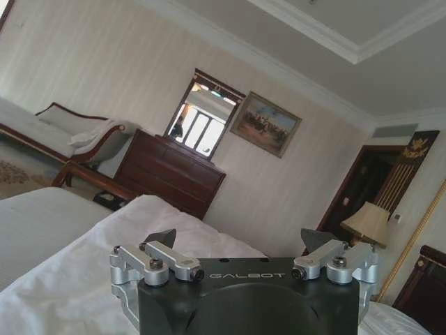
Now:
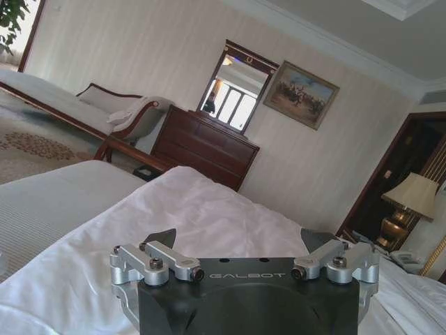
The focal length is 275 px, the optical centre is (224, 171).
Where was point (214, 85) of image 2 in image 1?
[182, 109]
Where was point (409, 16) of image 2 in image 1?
[361, 61]
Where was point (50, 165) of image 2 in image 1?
[0, 190]
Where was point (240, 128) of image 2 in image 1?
[207, 154]
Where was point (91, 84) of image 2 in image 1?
[53, 104]
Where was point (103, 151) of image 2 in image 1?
[63, 177]
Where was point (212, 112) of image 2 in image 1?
[180, 135]
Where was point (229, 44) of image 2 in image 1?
[198, 73]
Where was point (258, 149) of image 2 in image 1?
[224, 175]
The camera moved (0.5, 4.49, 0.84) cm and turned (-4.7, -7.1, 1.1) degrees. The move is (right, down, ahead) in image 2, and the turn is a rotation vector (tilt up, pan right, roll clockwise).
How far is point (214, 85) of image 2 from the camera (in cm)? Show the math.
Match in image 1: (182, 109)
Lens distortion: small
Without the rotation = (182, 109) rotated by (4.7, 7.1, -1.1) degrees = (214, 86)
Shift in y = 86 - 85 = 1 px, too small to triangulate
Depth by eye: about 357.5 cm
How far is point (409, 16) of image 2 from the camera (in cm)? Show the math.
Match in image 1: (361, 61)
Lens distortion: small
Without the rotation = (361, 61) rotated by (4.7, 7.1, -1.1) degrees = (411, 21)
Shift in y = 21 - 16 = 5 px, too small to triangulate
Depth by eye: about 239.4 cm
